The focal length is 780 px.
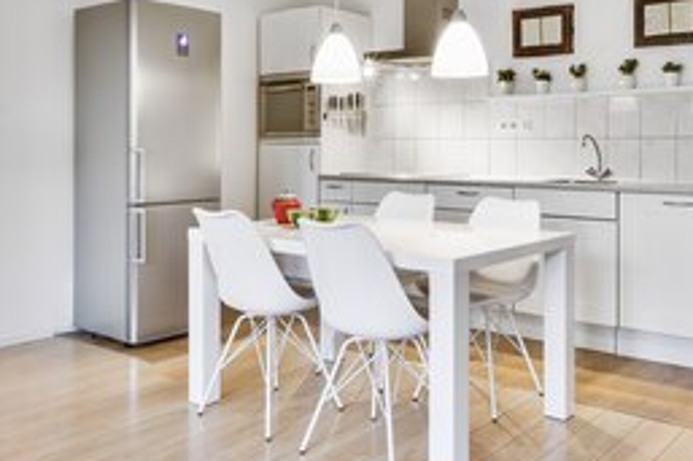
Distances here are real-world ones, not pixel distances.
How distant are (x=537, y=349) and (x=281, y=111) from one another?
2.42 meters

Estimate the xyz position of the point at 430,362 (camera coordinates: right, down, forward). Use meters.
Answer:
(0.28, 0.43, 2.62)

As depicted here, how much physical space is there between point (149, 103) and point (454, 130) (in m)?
2.05

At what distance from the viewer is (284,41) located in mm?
5377

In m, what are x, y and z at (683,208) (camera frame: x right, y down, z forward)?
(1.64, -0.11, 3.70)

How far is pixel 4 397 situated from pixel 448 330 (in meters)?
2.11

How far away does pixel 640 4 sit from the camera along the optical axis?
4293 millimetres

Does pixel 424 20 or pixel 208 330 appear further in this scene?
pixel 424 20

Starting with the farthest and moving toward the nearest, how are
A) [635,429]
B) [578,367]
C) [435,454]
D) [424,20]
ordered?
[424,20], [578,367], [635,429], [435,454]

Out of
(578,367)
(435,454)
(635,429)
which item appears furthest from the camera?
(578,367)

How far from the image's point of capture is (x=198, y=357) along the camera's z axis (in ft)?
11.1

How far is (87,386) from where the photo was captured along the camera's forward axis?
3700mm

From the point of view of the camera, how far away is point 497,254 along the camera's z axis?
269 cm

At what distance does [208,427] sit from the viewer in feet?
10.3

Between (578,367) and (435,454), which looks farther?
(578,367)

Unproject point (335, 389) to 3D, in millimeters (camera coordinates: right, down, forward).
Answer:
(-35, 628, 3225)

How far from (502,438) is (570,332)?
50 cm

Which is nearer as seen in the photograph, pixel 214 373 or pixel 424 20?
pixel 214 373

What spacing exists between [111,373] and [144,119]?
52.5 inches

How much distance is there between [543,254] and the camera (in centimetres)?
306

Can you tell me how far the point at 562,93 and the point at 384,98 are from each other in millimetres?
1430

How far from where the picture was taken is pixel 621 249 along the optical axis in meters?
3.93

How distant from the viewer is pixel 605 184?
13.1 feet
